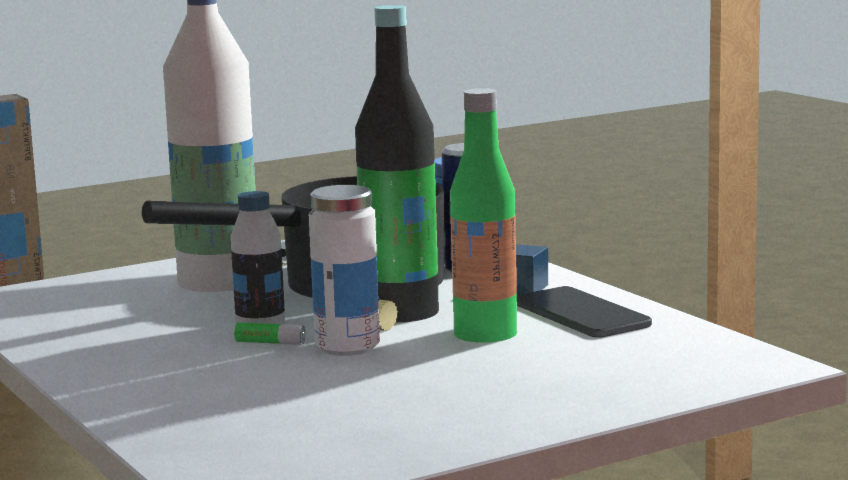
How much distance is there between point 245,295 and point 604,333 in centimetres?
34.2

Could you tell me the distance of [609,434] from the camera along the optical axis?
1352 millimetres

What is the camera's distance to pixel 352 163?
659.0 centimetres

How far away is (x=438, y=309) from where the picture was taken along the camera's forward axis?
168.5cm

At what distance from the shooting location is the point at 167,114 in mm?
1761

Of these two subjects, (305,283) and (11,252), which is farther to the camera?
(11,252)

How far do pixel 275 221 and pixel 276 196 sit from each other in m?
4.368

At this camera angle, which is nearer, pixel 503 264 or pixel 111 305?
pixel 503 264

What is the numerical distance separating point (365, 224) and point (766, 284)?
3402 millimetres

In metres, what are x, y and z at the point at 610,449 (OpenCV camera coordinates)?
(0.148, 0.167, 1.356)

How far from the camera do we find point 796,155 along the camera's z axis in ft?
21.269

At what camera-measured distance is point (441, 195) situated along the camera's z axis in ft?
5.785

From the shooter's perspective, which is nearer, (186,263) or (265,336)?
(265,336)

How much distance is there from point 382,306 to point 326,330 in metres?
0.084

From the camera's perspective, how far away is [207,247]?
5.802ft

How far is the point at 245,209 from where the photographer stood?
1615 mm

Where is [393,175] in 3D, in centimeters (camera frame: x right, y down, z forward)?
(-2.9, -6.1, 161.8)
